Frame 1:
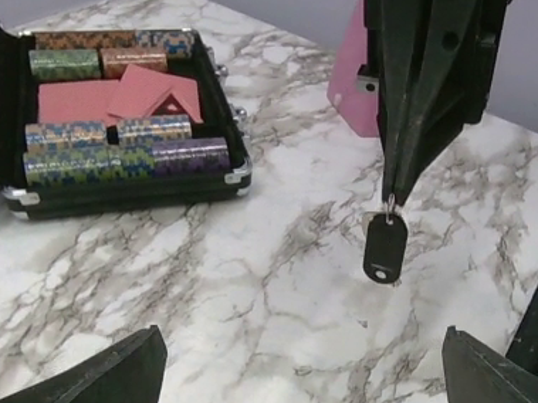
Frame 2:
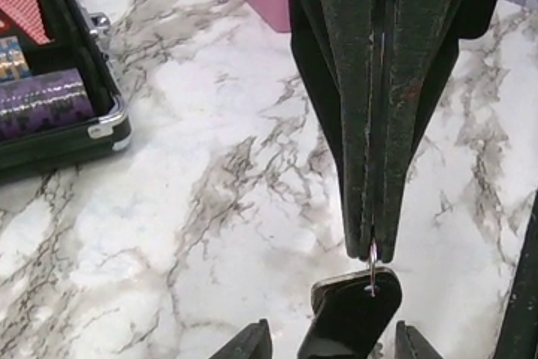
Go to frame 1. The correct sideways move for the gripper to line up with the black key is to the right.
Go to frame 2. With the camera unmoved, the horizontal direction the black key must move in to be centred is left.
